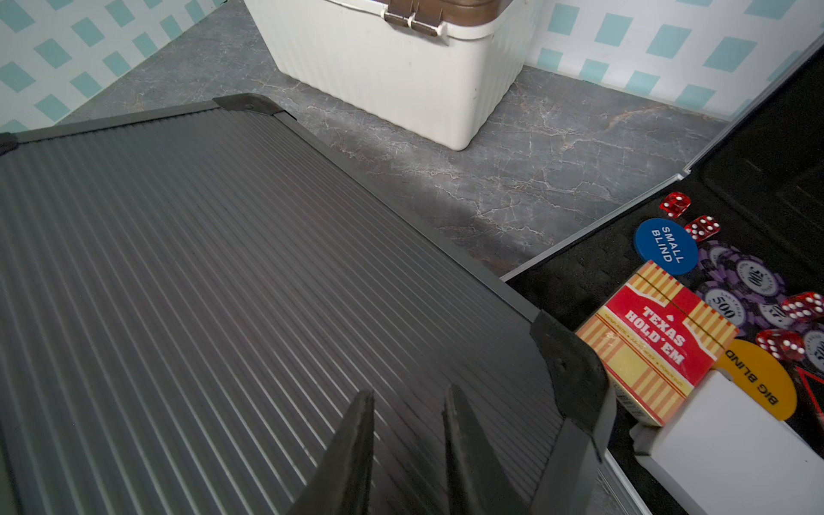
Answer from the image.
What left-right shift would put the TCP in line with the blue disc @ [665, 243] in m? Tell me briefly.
Looks like 0.221m right.
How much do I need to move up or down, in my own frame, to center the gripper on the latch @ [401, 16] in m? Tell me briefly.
Estimate: 0.140m up.
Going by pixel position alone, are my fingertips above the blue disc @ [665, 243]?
No.
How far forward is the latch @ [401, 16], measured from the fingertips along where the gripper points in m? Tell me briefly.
Around 0.219m forward.
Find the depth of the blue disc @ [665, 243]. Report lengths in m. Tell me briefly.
Roughly 0.247m from the viewpoint.
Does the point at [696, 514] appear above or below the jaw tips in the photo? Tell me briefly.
The point at [696, 514] appears below the jaw tips in the photo.
